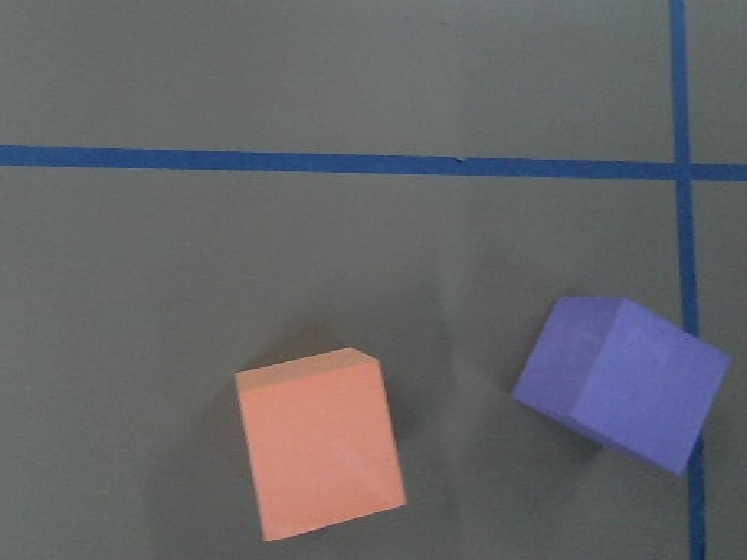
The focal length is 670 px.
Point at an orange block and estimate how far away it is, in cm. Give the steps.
Pixel: (317, 423)
Edges: (250, 455), (390, 428)
Size in the image = √((390 − 250)² + (455 − 428)²) = 143 px
Physical size ≈ 5.9 cm
Distance from the camera = focal length × physical size / size in the image = 670 × 5.9 / 143 = 27.6 cm
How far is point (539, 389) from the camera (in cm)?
33.4
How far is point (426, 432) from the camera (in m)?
0.346
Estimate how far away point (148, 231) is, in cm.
33.3
